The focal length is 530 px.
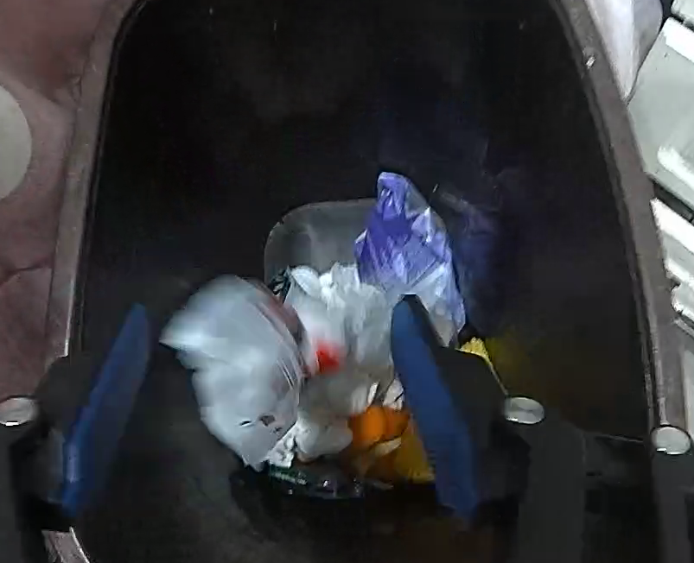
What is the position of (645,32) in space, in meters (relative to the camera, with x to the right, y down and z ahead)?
(0.229, -0.168, 0.317)

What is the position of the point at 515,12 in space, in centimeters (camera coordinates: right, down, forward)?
(8.2, -11.9, 21.4)

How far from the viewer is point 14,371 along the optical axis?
179 millimetres

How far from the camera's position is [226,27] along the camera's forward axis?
0.814 ft

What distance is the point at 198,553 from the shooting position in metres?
0.208

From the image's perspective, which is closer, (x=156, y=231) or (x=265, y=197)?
(x=156, y=231)

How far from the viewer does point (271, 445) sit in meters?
0.350

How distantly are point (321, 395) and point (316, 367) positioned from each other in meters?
0.021

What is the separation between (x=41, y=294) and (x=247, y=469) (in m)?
0.202

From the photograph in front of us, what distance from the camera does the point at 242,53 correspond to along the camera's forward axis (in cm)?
27.1

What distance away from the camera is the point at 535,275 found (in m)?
0.266

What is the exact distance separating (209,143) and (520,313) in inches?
8.47

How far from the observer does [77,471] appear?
6.8cm

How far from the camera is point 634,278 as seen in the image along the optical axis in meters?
0.162

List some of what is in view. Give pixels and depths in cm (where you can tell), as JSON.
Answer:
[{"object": "purple wrapper", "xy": [403, 241], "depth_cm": 38.2}, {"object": "dark bin", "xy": [608, 103], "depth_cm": 17.2}, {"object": "blurred clear plastic bag", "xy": [244, 363]}]

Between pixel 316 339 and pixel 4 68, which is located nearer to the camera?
pixel 4 68

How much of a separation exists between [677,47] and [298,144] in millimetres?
301

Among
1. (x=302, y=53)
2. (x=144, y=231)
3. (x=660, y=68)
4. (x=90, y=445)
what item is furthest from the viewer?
(x=660, y=68)
